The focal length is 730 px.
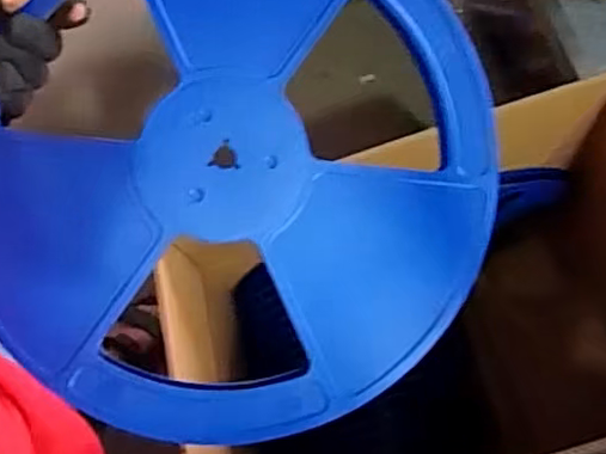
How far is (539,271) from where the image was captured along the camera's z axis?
4.055 feet

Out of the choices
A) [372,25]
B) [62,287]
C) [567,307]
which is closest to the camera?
[62,287]

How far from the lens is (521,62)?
138.2 cm

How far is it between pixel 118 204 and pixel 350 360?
16.3 centimetres

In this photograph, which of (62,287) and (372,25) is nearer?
(62,287)

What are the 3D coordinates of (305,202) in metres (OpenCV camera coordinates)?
(0.001, -0.015, 0.432)

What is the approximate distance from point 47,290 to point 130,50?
1.006 metres

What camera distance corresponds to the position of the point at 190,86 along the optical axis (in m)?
0.426

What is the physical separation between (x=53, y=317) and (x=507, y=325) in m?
0.968

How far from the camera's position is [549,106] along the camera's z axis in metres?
0.825

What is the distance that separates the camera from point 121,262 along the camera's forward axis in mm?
419

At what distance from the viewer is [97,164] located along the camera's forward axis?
0.424 meters

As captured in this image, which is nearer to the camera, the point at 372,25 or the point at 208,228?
the point at 208,228

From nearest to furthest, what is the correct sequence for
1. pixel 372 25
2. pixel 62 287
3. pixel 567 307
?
pixel 62 287 → pixel 567 307 → pixel 372 25

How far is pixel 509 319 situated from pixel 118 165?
960mm

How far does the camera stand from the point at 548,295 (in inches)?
48.09

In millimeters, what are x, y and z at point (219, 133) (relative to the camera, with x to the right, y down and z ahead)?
(-50, -56, 429)

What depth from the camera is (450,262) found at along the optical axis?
43.8cm

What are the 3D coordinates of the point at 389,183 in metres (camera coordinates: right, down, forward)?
(0.051, -0.026, 0.435)

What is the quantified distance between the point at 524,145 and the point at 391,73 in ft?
2.039

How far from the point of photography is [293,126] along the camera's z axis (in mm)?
432

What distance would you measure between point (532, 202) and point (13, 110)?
0.805 meters
